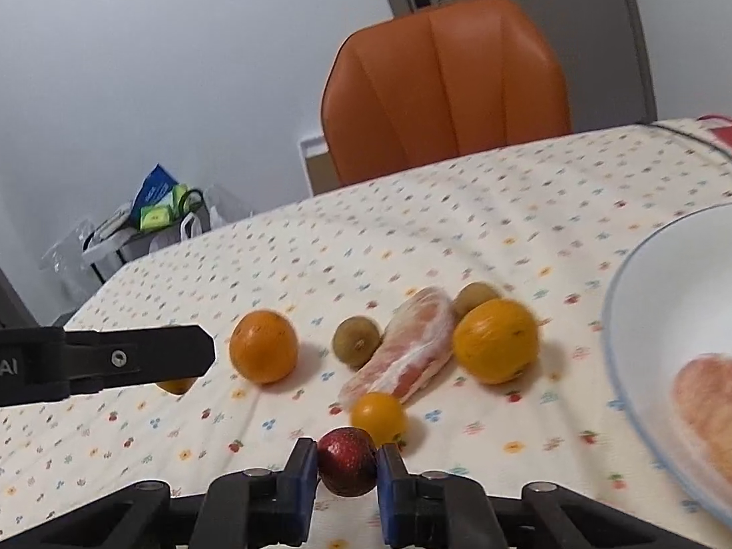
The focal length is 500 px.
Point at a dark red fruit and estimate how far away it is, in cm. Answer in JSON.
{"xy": [347, 462], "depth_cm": 12.6}
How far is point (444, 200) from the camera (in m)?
0.41
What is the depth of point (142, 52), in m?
1.68
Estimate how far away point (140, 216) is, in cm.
197.3
